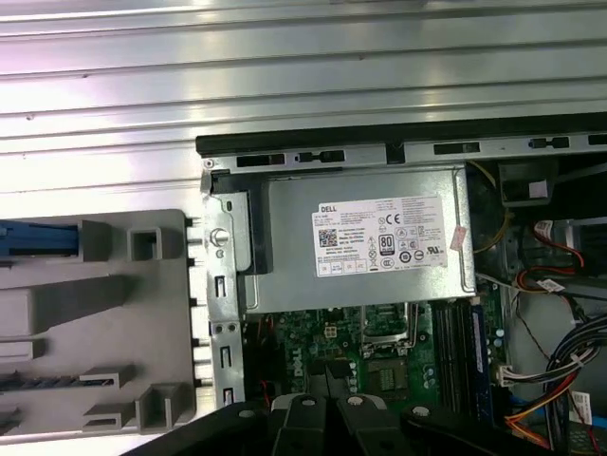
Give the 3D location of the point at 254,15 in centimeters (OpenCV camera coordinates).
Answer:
(-4.9, -22.5, 38.6)

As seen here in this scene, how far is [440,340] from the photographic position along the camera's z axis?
0.36 m

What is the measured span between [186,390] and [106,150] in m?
0.25

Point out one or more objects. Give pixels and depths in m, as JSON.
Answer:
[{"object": "grey fixture", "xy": [103, 324], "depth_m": 0.362}, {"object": "blue-edged disk", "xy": [37, 237], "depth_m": 0.279}, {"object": "open computer case", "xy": [379, 149], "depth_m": 0.213}, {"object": "white-stickered power-supply box", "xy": [361, 237], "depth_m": 0.220}]

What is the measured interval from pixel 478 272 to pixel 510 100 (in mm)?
185

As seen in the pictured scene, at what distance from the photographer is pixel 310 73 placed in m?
0.39

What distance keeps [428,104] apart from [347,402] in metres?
0.35

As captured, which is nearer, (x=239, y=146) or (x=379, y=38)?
(x=239, y=146)

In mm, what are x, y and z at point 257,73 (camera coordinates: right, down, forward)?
(-45, -164, 384)

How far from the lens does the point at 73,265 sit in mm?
362

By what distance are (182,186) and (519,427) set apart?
0.38 meters

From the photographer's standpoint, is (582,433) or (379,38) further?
(379,38)

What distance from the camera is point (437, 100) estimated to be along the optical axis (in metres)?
0.39

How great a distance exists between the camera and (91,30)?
38.2 centimetres

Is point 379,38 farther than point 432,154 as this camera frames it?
Yes

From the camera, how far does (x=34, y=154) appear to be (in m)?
0.38

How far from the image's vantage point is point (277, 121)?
38.2cm

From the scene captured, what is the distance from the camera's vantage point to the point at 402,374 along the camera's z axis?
0.36 metres
